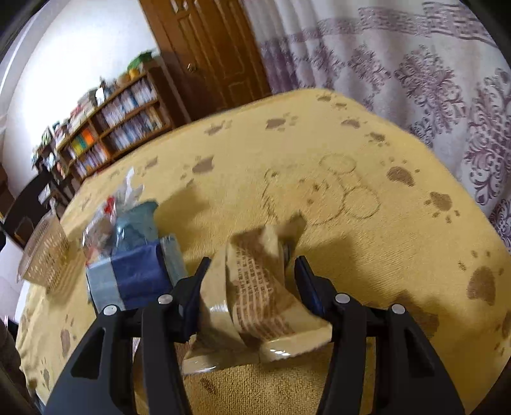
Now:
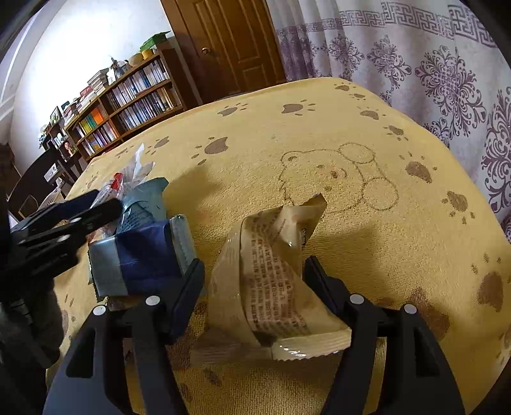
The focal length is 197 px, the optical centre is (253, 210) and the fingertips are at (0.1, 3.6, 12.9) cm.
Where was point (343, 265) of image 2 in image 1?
[326, 272]
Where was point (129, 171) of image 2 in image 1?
[121, 194]
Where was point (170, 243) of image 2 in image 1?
[162, 262]
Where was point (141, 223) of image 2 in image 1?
[134, 244]
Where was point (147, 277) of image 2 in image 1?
[142, 294]
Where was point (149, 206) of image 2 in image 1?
[142, 227]
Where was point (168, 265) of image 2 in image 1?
[161, 283]
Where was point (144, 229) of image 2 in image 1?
[138, 249]
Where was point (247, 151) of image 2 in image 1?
[232, 169]
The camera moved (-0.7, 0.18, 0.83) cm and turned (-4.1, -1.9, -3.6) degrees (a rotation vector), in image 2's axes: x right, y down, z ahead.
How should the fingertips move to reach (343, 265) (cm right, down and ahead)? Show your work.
Same point in image 1: (326, 272)
Lens distortion: too large to triangulate
Estimated depth ≈ 11.2 cm
Right of the camera ≈ 5.7 cm
Down from the camera ≈ 3.5 cm
From the fingertips = (right, down, depth) - fingertips = (5.7, 3.5, 11.2) - (0.1, 3.6, 12.9) = (5.6, -0.1, -1.7) cm
Between the fingers? no
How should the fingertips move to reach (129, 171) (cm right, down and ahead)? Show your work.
Same point in image 1: (121, 194)
Lens distortion: too large to triangulate
Estimated depth ≈ 18.6 cm
Right of the camera ≈ -13.9 cm
Down from the camera ≈ -4.3 cm
From the fingertips = (right, down, depth) - fingertips = (-13.9, -4.3, 18.6) - (0.1, 3.6, 12.9) = (-14.0, -7.9, 5.7) cm
Between the fingers? no
